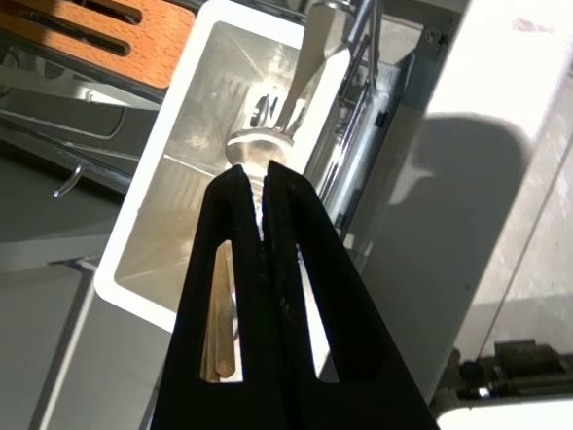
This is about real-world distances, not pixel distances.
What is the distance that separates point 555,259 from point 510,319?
0.094m

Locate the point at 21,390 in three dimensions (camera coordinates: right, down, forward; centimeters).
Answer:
(-19.3, 12.8, 43.1)

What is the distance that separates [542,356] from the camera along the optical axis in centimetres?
75.3

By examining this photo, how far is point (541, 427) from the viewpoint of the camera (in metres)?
0.606

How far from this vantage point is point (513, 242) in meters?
0.837

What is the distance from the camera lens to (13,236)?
37.9 centimetres

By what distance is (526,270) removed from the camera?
0.831 m

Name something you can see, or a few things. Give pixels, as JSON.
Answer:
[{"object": "silver utensil", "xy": [303, 74]}, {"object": "white cutlery caddy", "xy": [165, 182]}]

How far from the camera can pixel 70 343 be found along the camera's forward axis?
0.487m

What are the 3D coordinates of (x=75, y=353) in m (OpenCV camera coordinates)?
(-0.176, 0.115, 0.500)

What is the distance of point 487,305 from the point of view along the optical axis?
2.781 feet

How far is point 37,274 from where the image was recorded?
416 mm
